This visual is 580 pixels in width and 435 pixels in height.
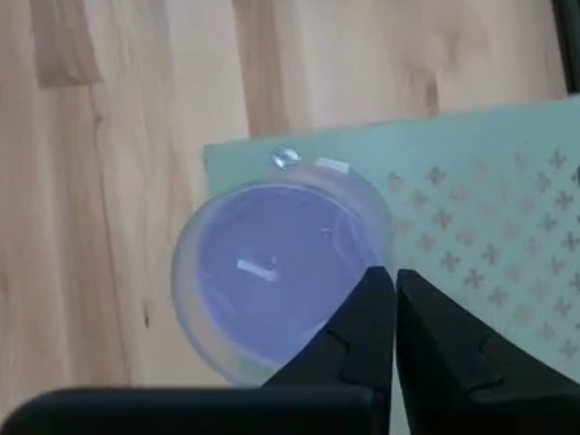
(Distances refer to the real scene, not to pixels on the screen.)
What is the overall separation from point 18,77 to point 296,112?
0.182m

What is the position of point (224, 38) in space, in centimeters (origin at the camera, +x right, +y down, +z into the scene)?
(-4.4, -12.1, 33.9)

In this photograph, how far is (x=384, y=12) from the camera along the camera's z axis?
337 mm

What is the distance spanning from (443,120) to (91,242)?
24.6 centimetres

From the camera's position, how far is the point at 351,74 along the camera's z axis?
33.5 cm

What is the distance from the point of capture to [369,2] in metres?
0.337

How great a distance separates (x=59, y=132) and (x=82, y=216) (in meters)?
0.058

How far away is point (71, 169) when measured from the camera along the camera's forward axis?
0.337 m

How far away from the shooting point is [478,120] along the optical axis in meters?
0.178

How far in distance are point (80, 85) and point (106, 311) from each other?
0.489ft

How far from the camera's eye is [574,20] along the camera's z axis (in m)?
0.318

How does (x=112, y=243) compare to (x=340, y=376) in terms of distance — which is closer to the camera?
(x=340, y=376)

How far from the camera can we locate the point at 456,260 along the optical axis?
6.91 inches

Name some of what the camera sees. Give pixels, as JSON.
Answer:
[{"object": "lilac candle jar", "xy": [278, 278]}]

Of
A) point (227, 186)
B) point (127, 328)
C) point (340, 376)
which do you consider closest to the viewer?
point (340, 376)

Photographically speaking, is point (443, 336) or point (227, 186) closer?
point (443, 336)

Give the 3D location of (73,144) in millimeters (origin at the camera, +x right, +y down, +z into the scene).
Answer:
(-140, -48, 338)

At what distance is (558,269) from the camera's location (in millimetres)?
174
